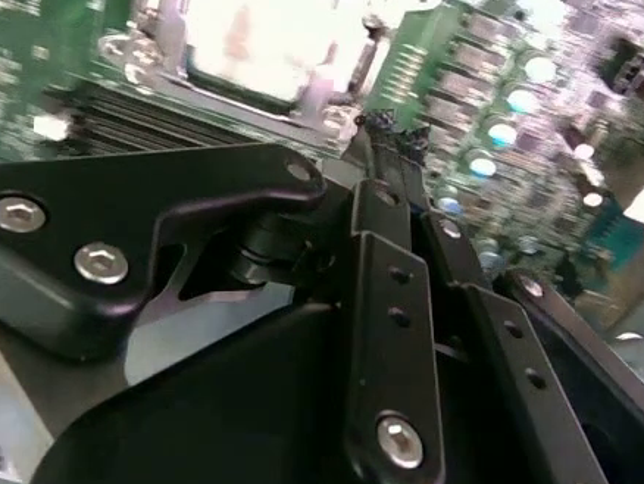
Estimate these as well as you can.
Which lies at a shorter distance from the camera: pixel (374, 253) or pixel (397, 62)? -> pixel (374, 253)
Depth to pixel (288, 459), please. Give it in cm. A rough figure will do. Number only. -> 7
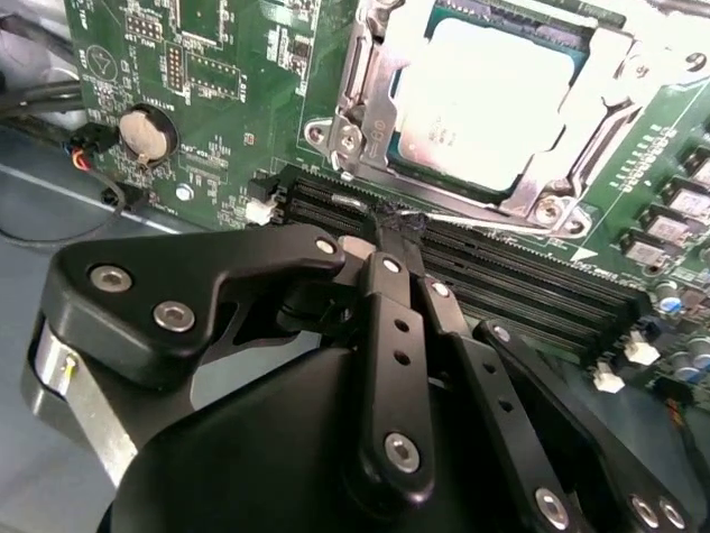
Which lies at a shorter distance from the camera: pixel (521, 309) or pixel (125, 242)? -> pixel (125, 242)
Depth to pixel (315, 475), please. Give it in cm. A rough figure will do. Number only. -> 6
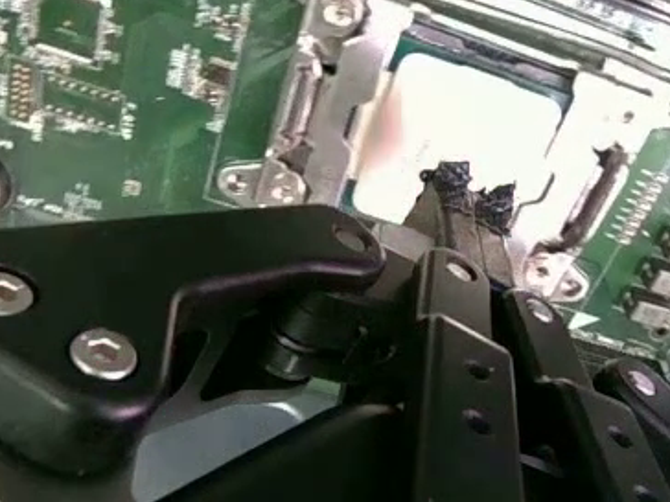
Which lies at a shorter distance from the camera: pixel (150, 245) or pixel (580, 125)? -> pixel (150, 245)
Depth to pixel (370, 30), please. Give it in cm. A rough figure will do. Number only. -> 16
